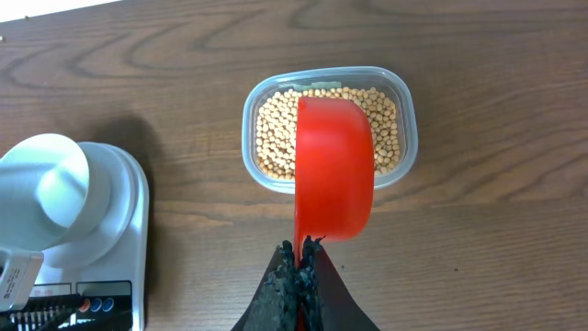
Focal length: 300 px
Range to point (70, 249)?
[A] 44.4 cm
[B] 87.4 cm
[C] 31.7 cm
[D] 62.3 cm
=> [C]
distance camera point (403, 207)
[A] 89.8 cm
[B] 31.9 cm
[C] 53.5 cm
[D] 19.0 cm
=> [B]
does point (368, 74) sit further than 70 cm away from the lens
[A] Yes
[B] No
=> [B]
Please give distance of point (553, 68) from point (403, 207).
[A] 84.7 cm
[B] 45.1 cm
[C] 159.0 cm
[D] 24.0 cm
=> [D]
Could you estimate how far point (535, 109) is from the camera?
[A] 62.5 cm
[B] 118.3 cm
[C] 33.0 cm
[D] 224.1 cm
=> [C]
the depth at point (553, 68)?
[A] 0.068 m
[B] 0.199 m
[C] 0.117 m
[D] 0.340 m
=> [D]
